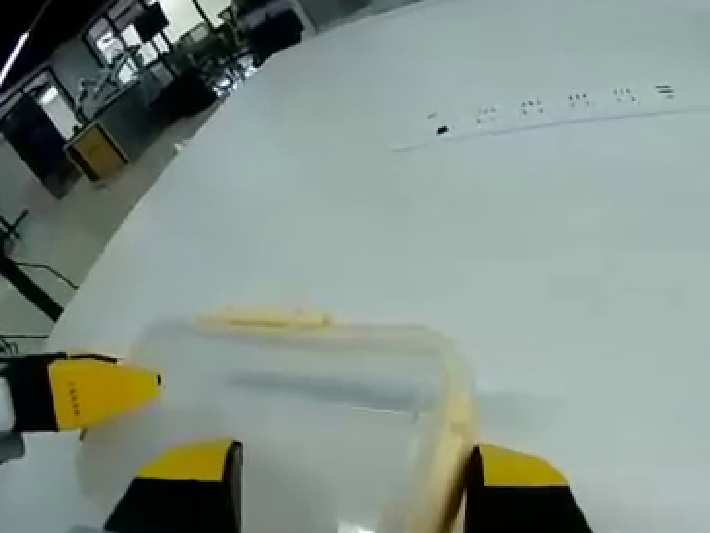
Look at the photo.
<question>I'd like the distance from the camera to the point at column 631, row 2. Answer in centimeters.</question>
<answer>The depth is 38.6 centimeters.</answer>
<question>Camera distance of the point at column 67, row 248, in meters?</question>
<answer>Roughly 3.238 meters.</answer>
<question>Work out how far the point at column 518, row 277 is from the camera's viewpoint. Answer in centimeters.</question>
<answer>The camera is 21.4 centimeters from the point at column 518, row 277.</answer>
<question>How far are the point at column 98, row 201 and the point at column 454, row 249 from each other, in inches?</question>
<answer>About 178.9 inches apart.</answer>
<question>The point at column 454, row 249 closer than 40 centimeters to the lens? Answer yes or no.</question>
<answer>Yes.</answer>
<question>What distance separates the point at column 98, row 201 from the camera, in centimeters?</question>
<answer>The depth is 374.6 centimeters.</answer>
